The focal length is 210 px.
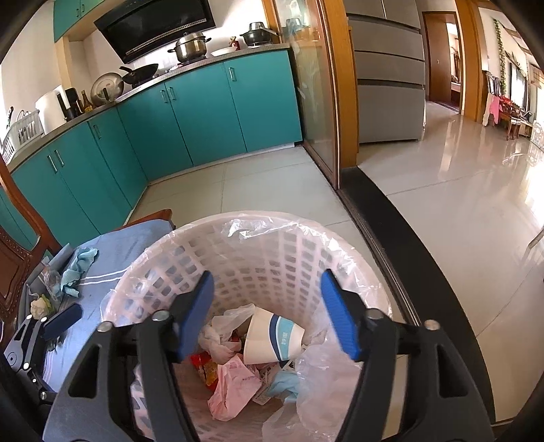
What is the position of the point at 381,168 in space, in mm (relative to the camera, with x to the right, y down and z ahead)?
(691, -319, 1128)

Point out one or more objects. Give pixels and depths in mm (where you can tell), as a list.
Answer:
- blue face mask (286, 382): 254 mm
- white lattice basket (272, 258): 265 mm
- small white flower (38, 304)
- blue-clothed table (129, 244): 304 mm
- pink bag (231, 380): 210 mm
- paper cup (272, 341): 264 mm

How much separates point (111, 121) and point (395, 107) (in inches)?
78.89

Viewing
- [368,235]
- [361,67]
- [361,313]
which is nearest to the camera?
[361,313]

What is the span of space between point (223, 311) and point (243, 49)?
141.0 centimetres

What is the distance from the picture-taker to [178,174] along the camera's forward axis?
151.2 centimetres

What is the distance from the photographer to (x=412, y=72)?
955 mm

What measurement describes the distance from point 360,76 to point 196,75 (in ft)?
3.500

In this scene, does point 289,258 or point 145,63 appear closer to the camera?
point 289,258

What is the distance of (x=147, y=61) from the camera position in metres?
1.192

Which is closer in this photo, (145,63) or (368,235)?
(368,235)

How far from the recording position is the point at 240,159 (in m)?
1.506

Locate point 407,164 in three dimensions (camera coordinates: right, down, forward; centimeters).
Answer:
(91.6, -37.0, 112.8)

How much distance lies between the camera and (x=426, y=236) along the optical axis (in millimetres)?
710

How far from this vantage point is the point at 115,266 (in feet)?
0.914

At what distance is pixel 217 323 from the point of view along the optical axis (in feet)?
0.916

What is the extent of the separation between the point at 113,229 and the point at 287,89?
1.423 m

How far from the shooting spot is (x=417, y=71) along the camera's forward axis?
94.3 cm
